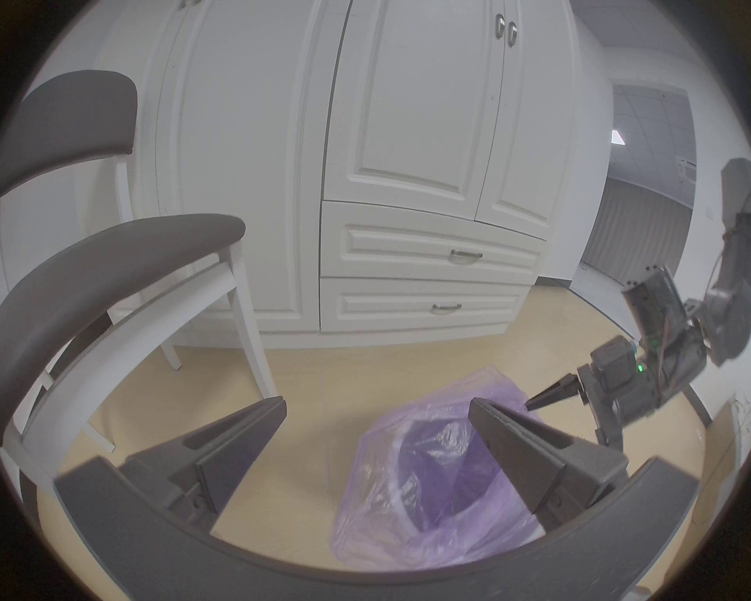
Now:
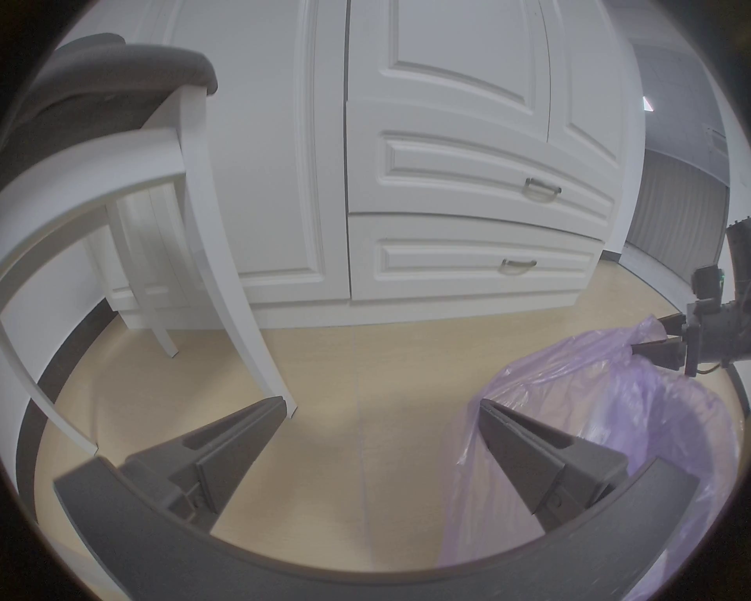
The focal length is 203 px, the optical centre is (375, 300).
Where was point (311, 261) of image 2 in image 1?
[292, 305]
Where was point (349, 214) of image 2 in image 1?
[320, 277]
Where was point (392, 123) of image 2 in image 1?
[353, 218]
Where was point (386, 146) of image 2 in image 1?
[348, 234]
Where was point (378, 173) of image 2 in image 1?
[341, 252]
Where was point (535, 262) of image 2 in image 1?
[461, 305]
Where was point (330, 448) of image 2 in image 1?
[305, 433]
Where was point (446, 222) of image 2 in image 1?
[389, 282]
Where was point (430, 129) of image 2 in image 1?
[379, 222]
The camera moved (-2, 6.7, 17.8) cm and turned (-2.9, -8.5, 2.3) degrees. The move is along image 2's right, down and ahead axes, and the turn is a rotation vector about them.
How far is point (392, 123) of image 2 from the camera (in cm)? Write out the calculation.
Same point in image 1: (353, 218)
Lens distortion: too large to triangulate
Estimated depth ≈ 25.0 cm
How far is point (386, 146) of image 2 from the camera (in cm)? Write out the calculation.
Same point in image 1: (348, 234)
Lens distortion: too large to triangulate
Estimated depth ≈ 27.0 cm
